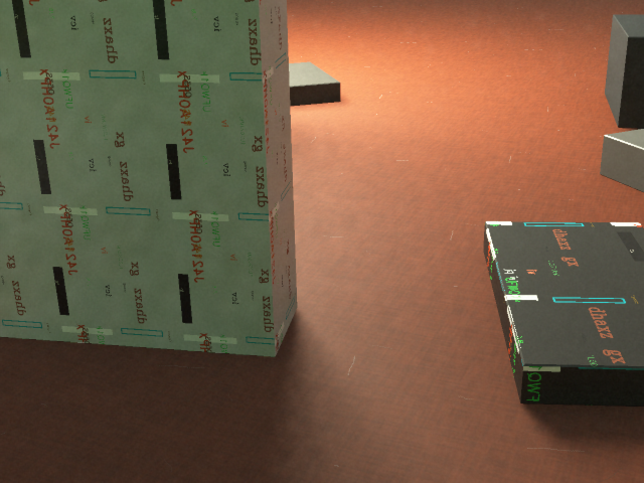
Query: How much greater is the camera distance to point <405, 249> than to the box near <571, 309>?
A) 0.132 m B) 0.265 m
Result: A
Query: How much greater is the camera distance to point <491, 61> than to point <313, 79>?
A) 0.088 m B) 0.189 m
Result: B
Query: What's the range from the camera to point <23, 257>?
A) 0.231 m B) 0.453 m C) 0.118 m D) 0.060 m
Result: B
Query: distance from camera to point <120, 253>?
A) 0.809 m B) 0.442 m
Result: B
